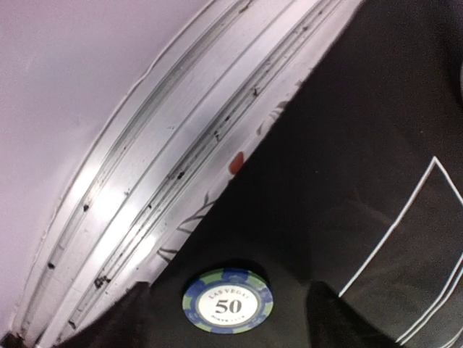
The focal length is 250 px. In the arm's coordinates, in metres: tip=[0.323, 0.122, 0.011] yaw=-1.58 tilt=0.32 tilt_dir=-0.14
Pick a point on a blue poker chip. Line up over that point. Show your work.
Blue poker chip: at (228, 300)
Spot straight below the gripper: (230, 295)
Error right in the image ≈ 0.000 m
Error up in the image ≈ -0.002 m
Image right, in the arm's axes = (cos(yaw), sin(yaw)) = (cos(-1.58), sin(-1.58)) = (-0.009, -1.000)
Image up, in the arm's axes = (-sin(yaw), cos(yaw)) = (1.000, -0.009)
Move = error right * image right + error up * image up = 0.000 * (-0.009, -1.000) + (-0.002) * (1.000, -0.009) = (-0.002, 0.000) m
Goal = tip + move = (0.323, 0.122) + (-0.002, 0.000) = (0.321, 0.122) m
Length of the move = sqrt((-0.002)^2 + 0.000^2) = 0.002 m
Lined up to begin with (within 0.02 m)? 0.002 < 0.02, so yes
